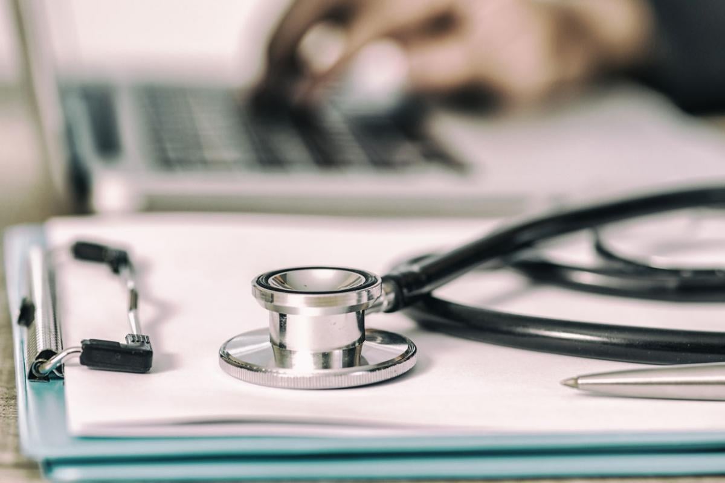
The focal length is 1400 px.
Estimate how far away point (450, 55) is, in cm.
81.4
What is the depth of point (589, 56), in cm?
84.3
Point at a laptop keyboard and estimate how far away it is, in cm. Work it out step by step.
Position in the image: (275, 135)
Edge pixels: (144, 120), (455, 163)
Size in pixels = √((455 - 144)² + (163 - 120)²) = 314 px
Actual size ≈ 14.2 cm
Distance from the camera = focal length · actual size / size in pixels = 1400 · 14.2 / 314 = 63.3 cm
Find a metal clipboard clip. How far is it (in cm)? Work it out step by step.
Position in the image: (49, 328)
Edge pixels: (26, 268), (146, 371)
Size in pixels = √((146 - 26)² + (371 - 268)²) = 158 px
Actual size ≈ 3.6 cm
Distance from the camera = focal length · actual size / size in pixels = 1400 · 3.6 / 158 = 31.9 cm
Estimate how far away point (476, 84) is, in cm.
80.6
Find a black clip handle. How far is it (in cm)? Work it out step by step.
Position in the image: (118, 354)
Edge pixels: (80, 354), (153, 354)
Size in pixels = 153 - 80 = 73 px
Actual size ≈ 1.6 cm
Distance from the camera = focal length · actual size / size in pixels = 1400 · 1.6 / 73 = 30.7 cm
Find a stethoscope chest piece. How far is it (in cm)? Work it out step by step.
Position in the image: (316, 333)
Edge pixels: (222, 345), (410, 340)
Size in pixels = √((410 - 222)² + (345 - 340)²) = 188 px
Actual size ≈ 4.0 cm
Distance from the camera = focal length · actual size / size in pixels = 1400 · 4.0 / 188 = 29.8 cm
